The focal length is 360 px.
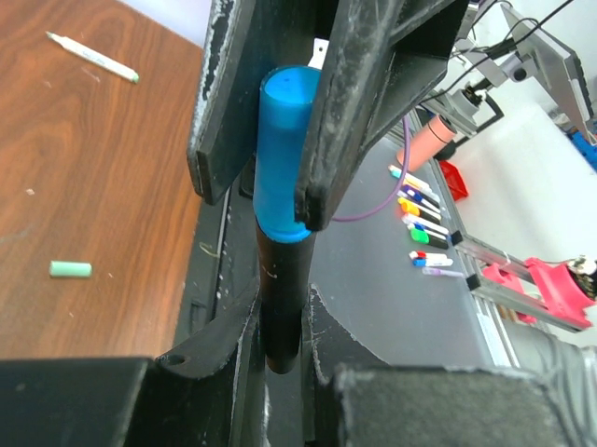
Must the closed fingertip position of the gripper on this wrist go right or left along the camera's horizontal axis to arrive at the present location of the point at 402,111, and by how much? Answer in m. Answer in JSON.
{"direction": "right", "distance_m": 0.033}

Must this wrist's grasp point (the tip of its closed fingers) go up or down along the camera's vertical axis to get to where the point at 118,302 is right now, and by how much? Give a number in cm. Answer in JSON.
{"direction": "down", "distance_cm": 4.6}

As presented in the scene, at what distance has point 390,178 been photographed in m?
0.80

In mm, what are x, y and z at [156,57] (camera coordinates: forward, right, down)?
(578, -238, -272)

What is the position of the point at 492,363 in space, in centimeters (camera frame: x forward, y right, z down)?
(62.6, 32.7, 23.9)

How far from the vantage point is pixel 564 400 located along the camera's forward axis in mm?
864

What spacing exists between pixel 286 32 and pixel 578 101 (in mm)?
706

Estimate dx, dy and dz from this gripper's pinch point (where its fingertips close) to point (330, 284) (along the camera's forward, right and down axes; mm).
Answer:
(353, 44, 56)

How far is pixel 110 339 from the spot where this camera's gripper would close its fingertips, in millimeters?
240

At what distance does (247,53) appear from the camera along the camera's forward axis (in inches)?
2.46

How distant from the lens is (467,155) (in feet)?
9.78

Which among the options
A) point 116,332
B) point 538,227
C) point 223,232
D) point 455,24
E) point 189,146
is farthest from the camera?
point 538,227

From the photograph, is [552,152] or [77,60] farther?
[552,152]

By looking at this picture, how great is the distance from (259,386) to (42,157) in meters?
0.38

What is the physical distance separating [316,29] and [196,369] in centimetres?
9.2

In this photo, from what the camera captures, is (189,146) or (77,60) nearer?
(189,146)

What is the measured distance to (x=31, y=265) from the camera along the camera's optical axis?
1.013ft

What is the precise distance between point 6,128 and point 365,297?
1.542 feet

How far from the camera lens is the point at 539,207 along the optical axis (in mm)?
2328

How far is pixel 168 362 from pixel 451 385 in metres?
0.06

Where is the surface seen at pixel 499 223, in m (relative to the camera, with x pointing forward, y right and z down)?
(2.536, 1.369, -0.018)

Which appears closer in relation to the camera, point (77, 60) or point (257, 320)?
point (257, 320)

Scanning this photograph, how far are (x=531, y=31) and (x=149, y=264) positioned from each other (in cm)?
77.4

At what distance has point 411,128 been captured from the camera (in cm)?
107.7

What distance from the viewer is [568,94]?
0.62m

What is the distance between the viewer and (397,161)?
877 millimetres

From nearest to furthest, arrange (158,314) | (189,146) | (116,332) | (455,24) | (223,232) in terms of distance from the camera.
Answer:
1. (189,146)
2. (455,24)
3. (116,332)
4. (158,314)
5. (223,232)
